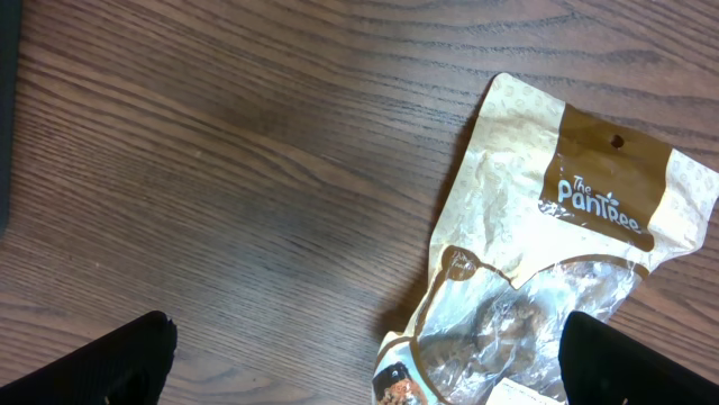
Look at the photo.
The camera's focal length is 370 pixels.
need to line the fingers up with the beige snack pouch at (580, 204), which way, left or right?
Right.
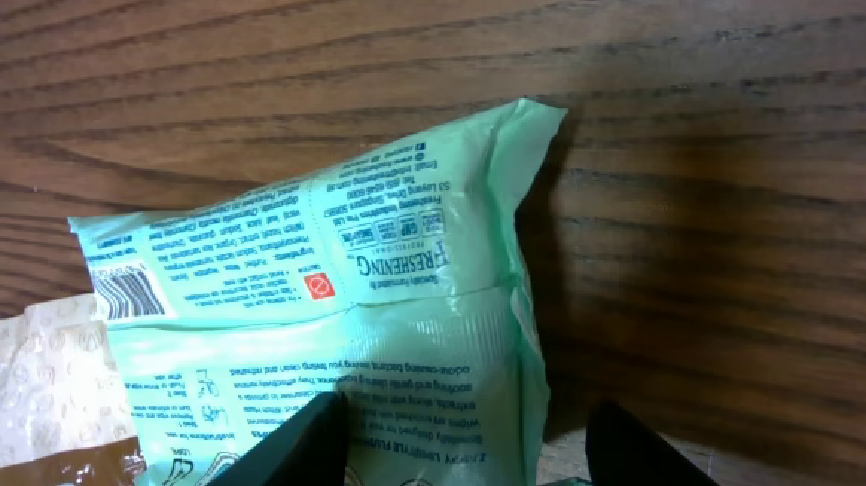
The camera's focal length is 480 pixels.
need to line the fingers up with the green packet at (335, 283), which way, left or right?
Left.
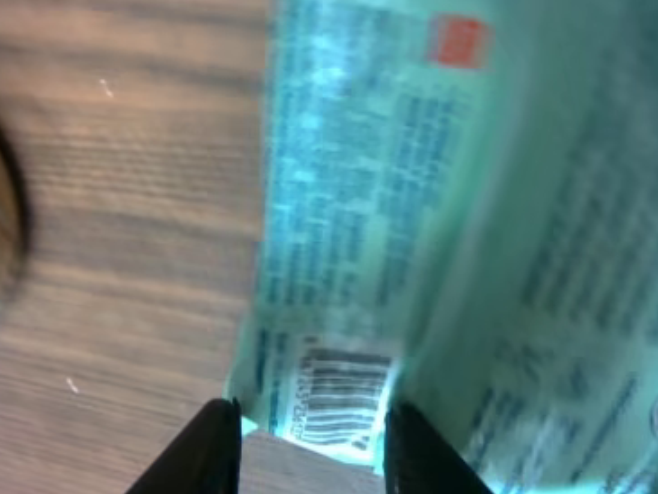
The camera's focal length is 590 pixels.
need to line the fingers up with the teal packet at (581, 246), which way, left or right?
Right.
